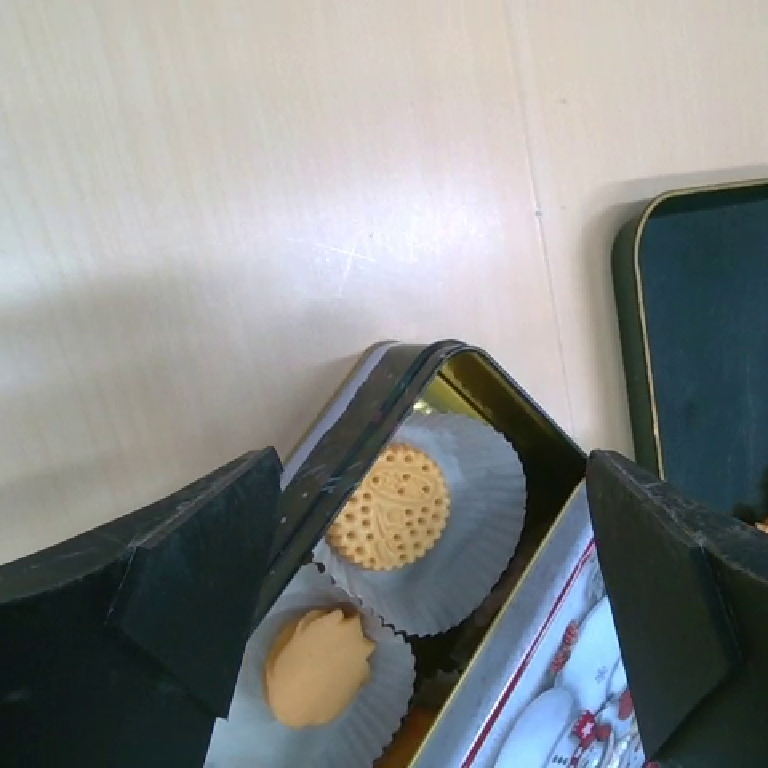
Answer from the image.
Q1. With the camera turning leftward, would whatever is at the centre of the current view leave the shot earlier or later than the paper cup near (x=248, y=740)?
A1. earlier

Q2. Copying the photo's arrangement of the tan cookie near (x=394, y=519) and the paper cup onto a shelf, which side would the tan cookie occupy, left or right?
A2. right

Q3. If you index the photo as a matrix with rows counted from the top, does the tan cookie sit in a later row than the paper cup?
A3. no

